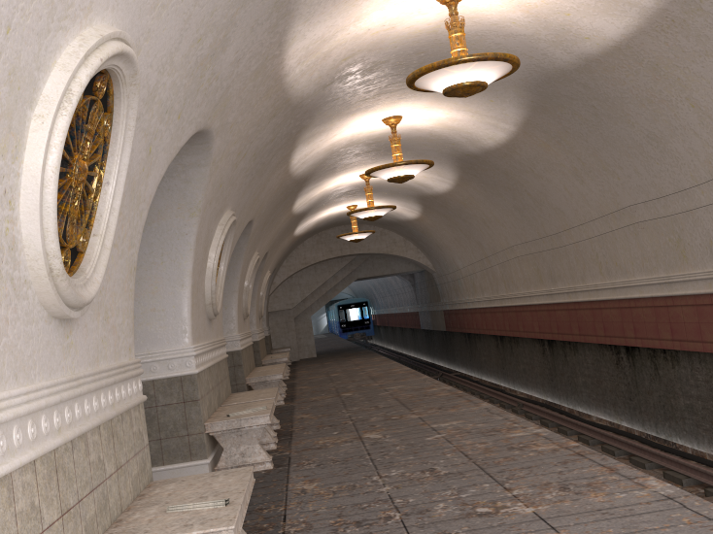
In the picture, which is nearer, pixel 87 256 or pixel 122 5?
pixel 122 5

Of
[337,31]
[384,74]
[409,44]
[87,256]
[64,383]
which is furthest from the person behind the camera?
[384,74]

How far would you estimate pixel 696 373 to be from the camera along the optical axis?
34.5 feet

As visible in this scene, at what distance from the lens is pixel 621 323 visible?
1249 cm

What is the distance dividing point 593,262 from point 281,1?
859cm

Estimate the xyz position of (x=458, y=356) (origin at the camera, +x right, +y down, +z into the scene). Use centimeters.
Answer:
(315, 276, 2656)

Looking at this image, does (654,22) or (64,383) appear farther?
(654,22)

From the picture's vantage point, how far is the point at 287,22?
20.9 feet

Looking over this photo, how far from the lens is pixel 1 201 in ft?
9.38

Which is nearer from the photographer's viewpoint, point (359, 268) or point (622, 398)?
point (622, 398)

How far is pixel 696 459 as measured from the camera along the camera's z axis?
1027 centimetres

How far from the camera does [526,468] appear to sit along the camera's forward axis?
253 inches

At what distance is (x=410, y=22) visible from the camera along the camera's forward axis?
8227mm

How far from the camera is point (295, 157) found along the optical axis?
11.9 m

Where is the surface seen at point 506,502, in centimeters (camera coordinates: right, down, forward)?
(95, 149, 548)

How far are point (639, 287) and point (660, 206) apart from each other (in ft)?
5.42

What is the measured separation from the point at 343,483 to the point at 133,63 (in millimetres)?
4151

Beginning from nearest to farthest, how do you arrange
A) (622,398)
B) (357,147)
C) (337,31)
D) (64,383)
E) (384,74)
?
(64,383), (337,31), (384,74), (622,398), (357,147)

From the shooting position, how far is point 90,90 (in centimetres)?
394

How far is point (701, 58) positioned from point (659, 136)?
5.87 feet

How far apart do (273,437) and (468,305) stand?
1426cm

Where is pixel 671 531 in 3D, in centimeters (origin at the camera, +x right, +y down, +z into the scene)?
(160, 134, 441)

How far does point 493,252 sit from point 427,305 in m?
11.9
